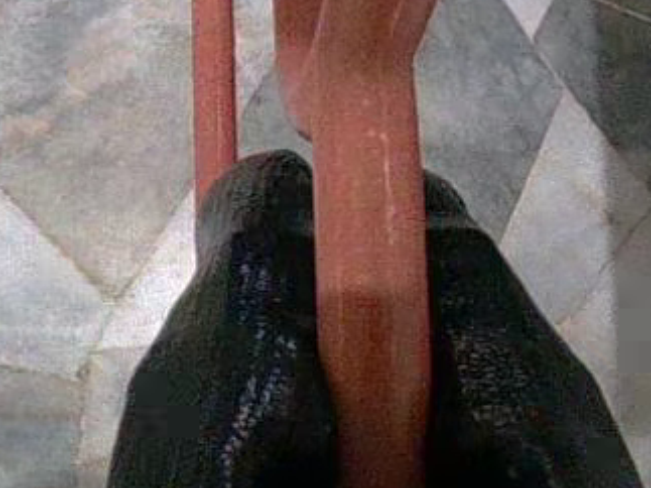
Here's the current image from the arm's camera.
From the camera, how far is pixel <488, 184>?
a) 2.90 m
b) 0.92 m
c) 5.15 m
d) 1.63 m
b

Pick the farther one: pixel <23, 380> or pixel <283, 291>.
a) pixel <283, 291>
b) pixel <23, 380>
b

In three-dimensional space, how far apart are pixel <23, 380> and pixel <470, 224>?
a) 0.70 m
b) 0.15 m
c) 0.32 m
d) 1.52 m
a

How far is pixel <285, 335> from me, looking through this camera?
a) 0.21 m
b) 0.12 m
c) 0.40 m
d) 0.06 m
d

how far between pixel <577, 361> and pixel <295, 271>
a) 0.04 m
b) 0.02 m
b

